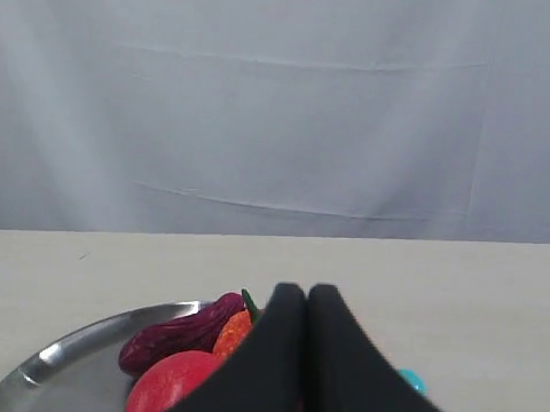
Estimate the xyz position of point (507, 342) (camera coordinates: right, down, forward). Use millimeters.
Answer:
(201, 118, 492)

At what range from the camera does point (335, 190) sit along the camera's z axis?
1009mm

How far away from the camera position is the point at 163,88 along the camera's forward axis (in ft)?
3.192

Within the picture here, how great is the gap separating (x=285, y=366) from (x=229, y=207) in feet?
3.143

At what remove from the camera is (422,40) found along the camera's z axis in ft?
2.964

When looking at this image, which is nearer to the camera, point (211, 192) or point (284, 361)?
point (284, 361)

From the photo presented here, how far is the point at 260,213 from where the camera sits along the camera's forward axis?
1038 millimetres

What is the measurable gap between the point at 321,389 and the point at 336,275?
54.3cm

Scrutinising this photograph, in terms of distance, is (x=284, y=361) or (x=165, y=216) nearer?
(x=284, y=361)

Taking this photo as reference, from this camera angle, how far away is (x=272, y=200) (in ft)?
3.370

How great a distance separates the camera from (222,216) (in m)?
1.045

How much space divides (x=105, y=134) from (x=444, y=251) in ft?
2.063

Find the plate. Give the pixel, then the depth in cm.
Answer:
(37, 390), 46.7 cm

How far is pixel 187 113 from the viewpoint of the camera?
3.230 ft

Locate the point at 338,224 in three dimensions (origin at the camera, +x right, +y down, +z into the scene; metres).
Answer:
(0.117, 0.035, 1.032)

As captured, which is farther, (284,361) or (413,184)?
(413,184)

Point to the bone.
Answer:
[409,381]

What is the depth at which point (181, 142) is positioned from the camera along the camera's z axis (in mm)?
1001

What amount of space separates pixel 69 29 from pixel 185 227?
15.46 inches
